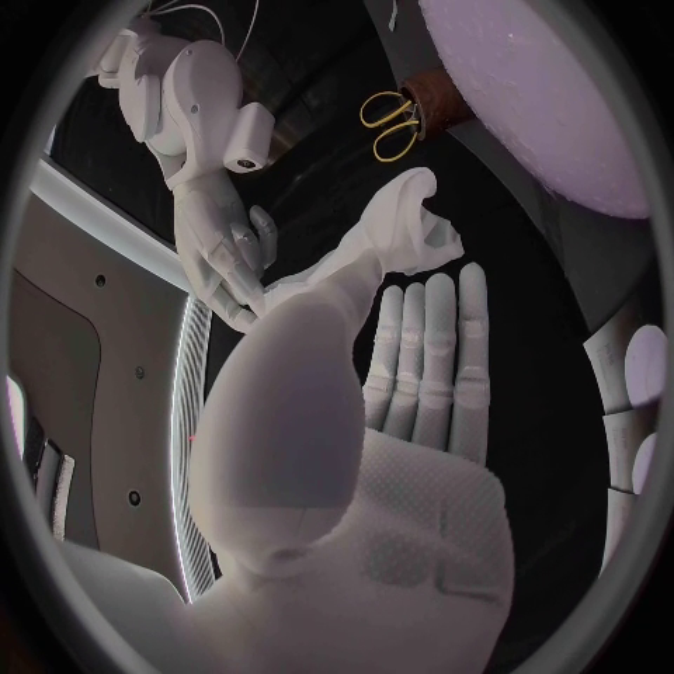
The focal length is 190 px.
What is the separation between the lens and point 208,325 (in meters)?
1.30

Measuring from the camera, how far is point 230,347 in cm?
105.1

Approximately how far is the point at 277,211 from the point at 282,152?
0.31 m

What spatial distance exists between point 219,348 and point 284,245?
711mm

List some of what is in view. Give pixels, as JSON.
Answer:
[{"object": "scissors", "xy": [398, 113]}]

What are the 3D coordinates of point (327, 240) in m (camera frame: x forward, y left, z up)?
(0.781, 0.049, 0.340)

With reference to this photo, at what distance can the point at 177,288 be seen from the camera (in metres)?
1.12

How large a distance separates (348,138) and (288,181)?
0.45m

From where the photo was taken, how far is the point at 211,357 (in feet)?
3.89

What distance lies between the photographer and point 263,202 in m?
1.10

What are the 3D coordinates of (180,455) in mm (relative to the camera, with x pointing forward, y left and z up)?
(907, 1048, -620)

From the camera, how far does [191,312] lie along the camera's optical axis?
1.21 meters

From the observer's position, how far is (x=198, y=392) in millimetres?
1124

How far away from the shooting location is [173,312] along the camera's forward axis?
42.47 inches

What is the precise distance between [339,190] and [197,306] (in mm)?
1264
